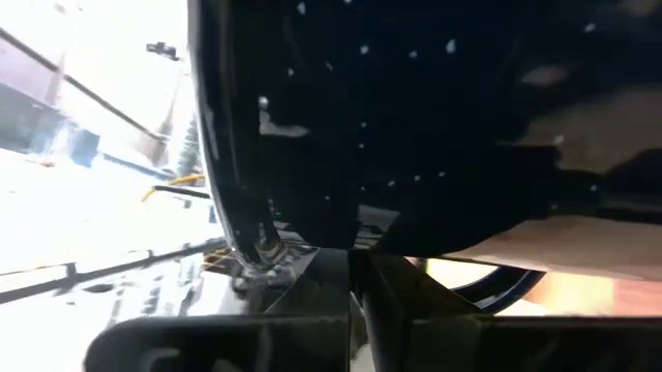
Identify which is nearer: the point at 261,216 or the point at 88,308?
the point at 261,216

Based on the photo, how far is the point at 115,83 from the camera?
2797mm

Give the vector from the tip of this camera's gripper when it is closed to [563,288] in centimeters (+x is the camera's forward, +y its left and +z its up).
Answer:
(21.4, -22.1, -8.0)

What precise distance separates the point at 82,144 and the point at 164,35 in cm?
163.6

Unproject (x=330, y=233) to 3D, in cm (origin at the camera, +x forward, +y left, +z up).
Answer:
(7.1, -0.1, -1.0)

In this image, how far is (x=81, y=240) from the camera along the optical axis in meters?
2.48

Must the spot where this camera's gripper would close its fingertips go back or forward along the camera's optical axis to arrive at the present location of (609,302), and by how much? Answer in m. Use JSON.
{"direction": "forward", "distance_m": 0.171}

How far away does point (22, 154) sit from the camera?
70.65 inches

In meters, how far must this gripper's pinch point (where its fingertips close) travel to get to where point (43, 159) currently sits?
2.48

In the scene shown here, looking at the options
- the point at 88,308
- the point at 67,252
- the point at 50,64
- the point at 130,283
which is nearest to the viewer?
the point at 50,64

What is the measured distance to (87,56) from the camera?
2.44 meters

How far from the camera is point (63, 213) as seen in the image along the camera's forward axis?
2314mm

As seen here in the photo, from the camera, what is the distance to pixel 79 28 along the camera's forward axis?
2315 millimetres

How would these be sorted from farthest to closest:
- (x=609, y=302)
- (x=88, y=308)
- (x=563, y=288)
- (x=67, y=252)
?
(x=88, y=308), (x=67, y=252), (x=563, y=288), (x=609, y=302)

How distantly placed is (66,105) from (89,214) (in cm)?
81.5

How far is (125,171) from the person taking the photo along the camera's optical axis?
2.92 m

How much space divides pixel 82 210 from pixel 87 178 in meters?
0.24

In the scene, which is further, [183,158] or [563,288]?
[183,158]

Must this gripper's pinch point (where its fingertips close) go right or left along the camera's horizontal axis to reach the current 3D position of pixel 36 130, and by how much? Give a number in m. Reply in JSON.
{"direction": "left", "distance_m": 1.625}

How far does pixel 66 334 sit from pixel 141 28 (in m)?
2.73

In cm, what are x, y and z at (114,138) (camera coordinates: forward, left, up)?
(293.3, 187.7, 43.7)

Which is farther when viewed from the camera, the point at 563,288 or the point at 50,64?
the point at 50,64

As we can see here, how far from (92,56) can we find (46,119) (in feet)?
2.87

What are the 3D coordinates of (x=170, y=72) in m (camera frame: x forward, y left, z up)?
(3.493, 1.644, 1.217)

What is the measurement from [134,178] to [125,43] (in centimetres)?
116.3

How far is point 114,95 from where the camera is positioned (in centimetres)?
281.4

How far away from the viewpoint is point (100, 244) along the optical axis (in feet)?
8.73
